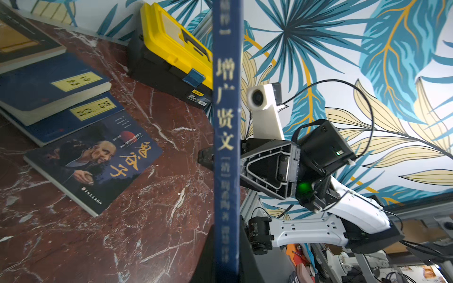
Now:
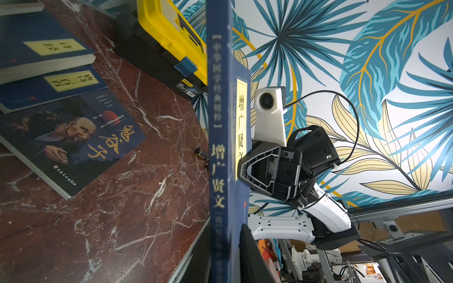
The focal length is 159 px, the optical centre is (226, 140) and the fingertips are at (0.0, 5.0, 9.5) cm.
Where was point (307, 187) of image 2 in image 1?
[321, 187]
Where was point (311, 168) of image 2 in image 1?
[323, 166]
